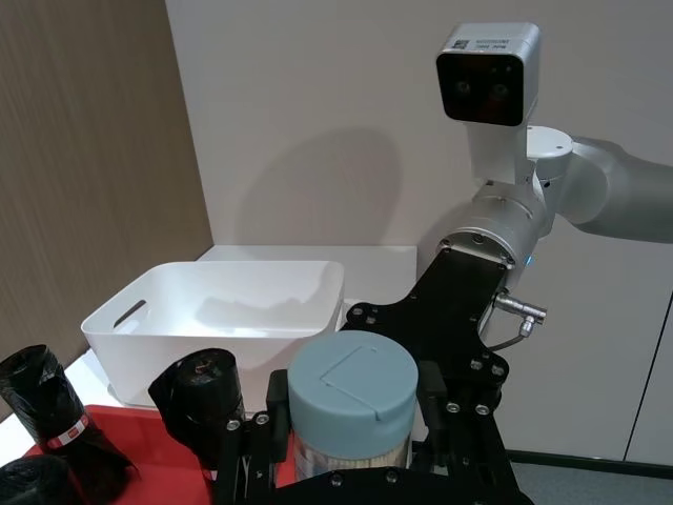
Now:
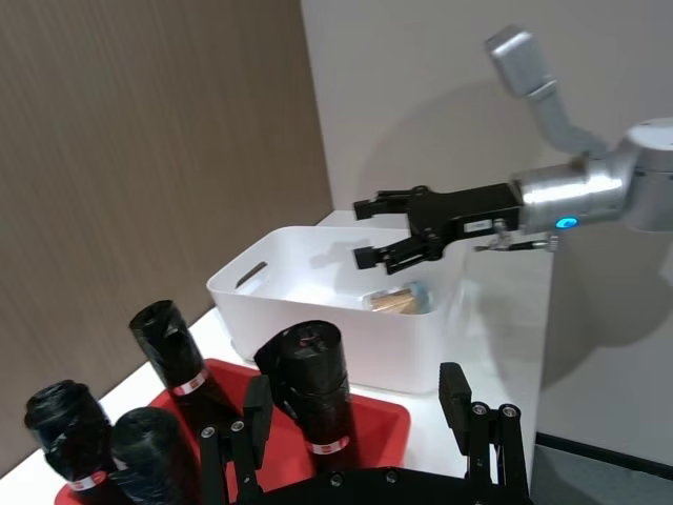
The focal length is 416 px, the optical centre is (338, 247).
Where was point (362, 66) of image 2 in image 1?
[238, 107]
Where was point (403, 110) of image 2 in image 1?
[279, 149]
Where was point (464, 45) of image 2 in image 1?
[331, 94]
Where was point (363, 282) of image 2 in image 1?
[248, 313]
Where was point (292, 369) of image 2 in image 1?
[189, 397]
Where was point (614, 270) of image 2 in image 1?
hidden
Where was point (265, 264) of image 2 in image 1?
[144, 302]
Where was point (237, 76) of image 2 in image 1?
[108, 109]
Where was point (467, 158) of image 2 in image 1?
[339, 193]
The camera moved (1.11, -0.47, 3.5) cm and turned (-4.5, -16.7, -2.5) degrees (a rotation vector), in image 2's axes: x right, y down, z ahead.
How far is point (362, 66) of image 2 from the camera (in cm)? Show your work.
Match in image 1: (238, 107)
Lens distortion: small
With the camera's turn undone = (238, 107) rotated by (4.5, 16.7, 2.5) degrees = (367, 72)
Disparity in y = 72 - 66 = 6 px, too small to triangulate
Depth by eye ~ 83.2 cm
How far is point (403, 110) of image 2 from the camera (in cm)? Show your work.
Match in image 1: (279, 149)
Lens distortion: small
With the camera's turn undone = (279, 149) rotated by (4.5, 16.7, 2.5) degrees = (406, 113)
Disparity in x = 406 - 403 = 3 px, too small to triangulate
Depth by eye ~ 83.5 cm
